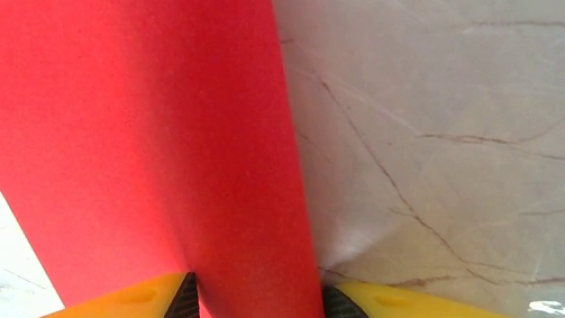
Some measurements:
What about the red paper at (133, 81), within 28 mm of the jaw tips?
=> no
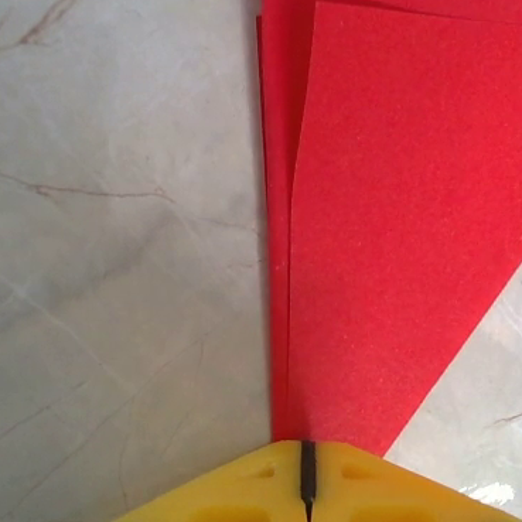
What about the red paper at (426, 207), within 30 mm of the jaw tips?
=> no
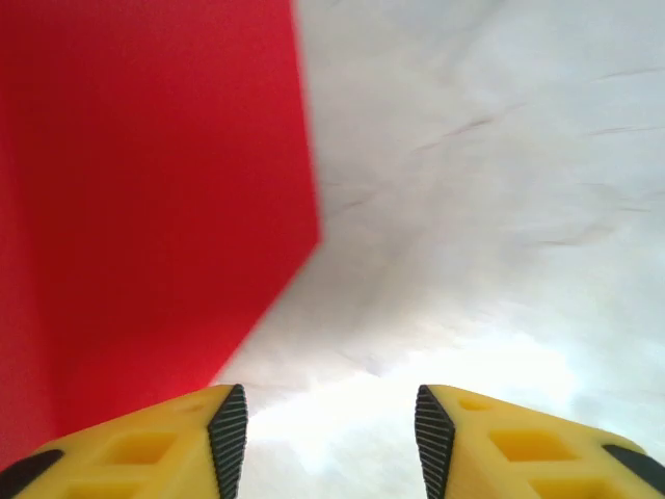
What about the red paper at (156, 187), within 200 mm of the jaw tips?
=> yes
